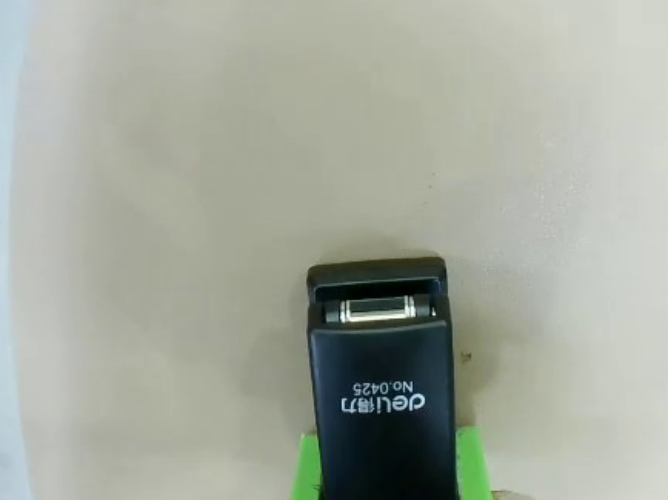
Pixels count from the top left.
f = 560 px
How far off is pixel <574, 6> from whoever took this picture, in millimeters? 113 millimeters.
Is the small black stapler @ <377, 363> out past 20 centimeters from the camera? Nope.
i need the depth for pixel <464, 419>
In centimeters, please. 14.9 centimeters.
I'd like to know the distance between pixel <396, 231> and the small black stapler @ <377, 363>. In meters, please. 0.041 meters.
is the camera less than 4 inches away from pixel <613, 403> Nope.
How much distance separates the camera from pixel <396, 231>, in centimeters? 13.4 centimeters.
